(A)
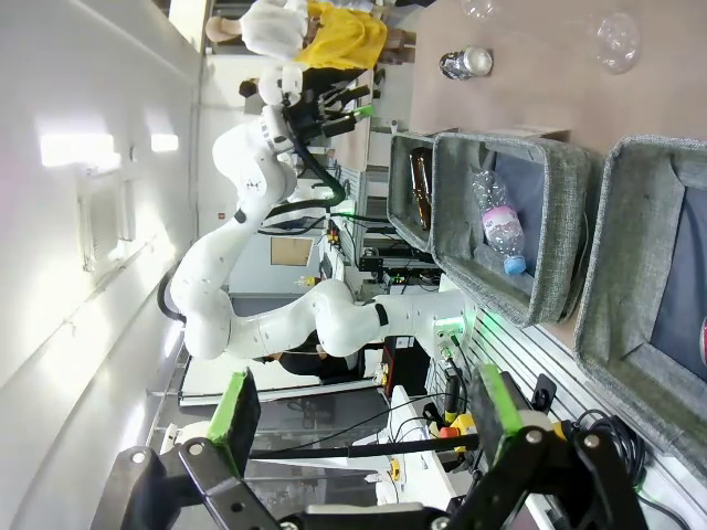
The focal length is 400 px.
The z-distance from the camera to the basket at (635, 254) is 0.332m.
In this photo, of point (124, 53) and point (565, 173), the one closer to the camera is point (565, 173).
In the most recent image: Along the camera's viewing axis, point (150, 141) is 3.789m out.
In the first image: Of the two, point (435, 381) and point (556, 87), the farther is point (435, 381).
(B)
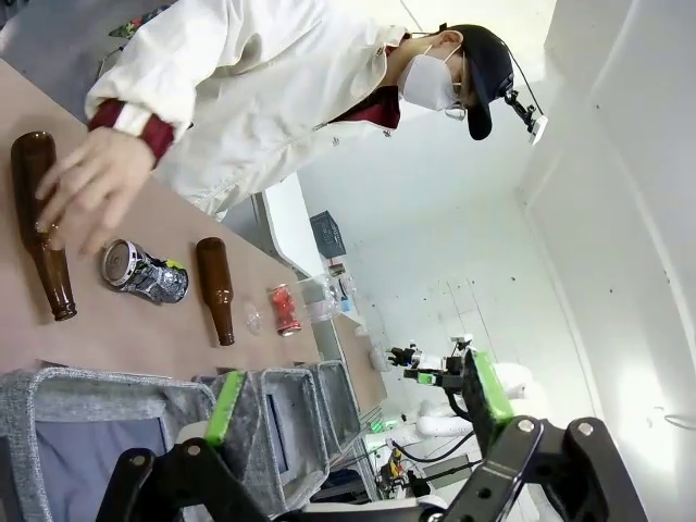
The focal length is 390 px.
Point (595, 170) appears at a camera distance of 2.146m.
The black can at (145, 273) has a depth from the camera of 0.451m.
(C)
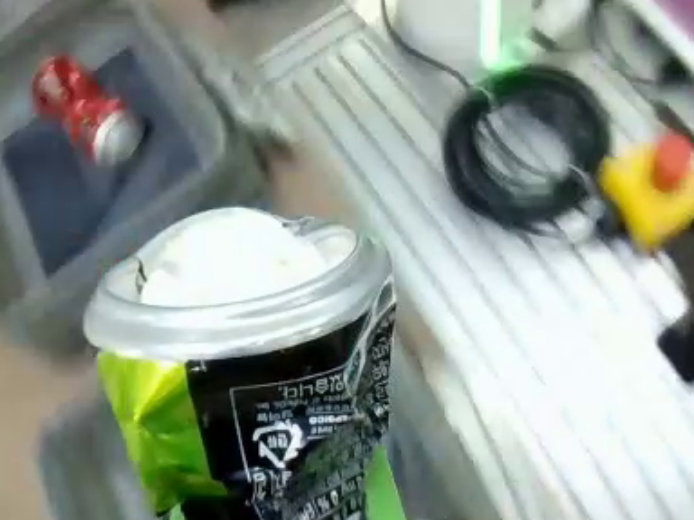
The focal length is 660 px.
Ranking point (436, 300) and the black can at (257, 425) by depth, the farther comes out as point (436, 300).
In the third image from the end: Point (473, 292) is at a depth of 0.580m.
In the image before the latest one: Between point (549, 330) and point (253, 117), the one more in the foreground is point (253, 117).
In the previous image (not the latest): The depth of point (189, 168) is 0.715m.
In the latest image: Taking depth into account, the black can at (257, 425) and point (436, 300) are 0.486m apart.
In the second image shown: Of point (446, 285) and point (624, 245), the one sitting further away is point (446, 285).
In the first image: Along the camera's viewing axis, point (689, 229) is 0.275m out.
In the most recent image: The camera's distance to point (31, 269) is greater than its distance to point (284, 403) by 0.403m.
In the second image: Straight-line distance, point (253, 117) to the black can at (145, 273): 0.364m.
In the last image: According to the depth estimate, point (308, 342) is 0.108m from the camera.
